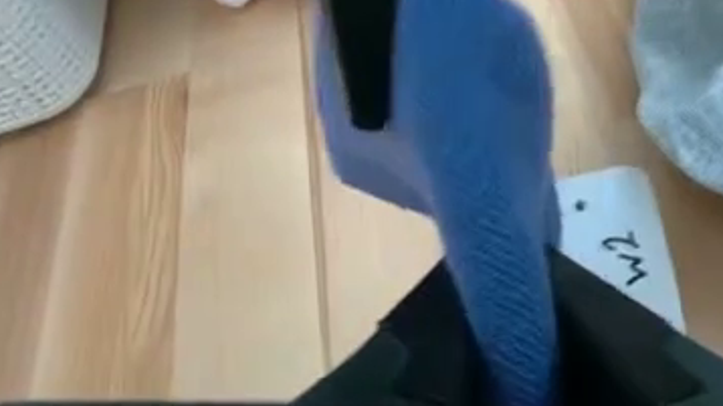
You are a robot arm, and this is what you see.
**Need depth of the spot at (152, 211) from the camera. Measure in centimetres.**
22.4

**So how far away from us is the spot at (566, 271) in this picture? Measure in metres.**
0.091

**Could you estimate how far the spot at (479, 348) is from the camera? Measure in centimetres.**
7.6

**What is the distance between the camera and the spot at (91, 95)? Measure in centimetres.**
26.2

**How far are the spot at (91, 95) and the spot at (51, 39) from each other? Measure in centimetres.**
2.7

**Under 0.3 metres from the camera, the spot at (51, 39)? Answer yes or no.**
yes

